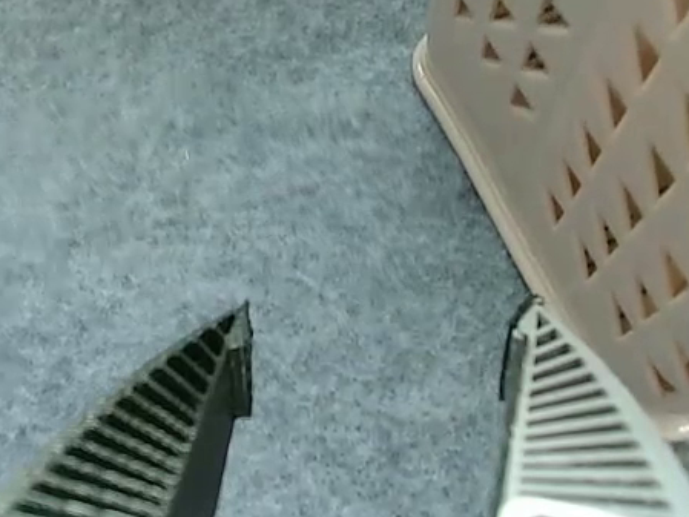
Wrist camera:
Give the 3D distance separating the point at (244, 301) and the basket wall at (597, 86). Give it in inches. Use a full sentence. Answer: Going straight from the point at (244, 301) to the basket wall at (597, 86) covers 4.5 inches.
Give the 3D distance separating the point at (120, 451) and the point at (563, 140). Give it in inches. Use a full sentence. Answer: Going straight from the point at (120, 451) to the point at (563, 140) covers 4.5 inches.
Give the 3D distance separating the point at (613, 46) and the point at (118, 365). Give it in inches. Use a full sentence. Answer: Going straight from the point at (613, 46) to the point at (118, 365) covers 6.0 inches.
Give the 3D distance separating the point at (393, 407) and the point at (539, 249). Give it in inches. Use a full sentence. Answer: Going straight from the point at (393, 407) to the point at (539, 249) covers 2.3 inches.
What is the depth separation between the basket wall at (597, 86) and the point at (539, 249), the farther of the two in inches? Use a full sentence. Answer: From the viewpoint, the point at (539, 249) is farther than the basket wall at (597, 86) by approximately 2.3 inches.
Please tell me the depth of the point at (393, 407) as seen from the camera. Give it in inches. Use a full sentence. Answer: Looking through the camera, the point at (393, 407) is about 7.7 inches away.
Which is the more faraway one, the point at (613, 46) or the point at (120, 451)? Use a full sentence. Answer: Between the point at (613, 46) and the point at (120, 451), the more distant from the lens is the point at (613, 46).
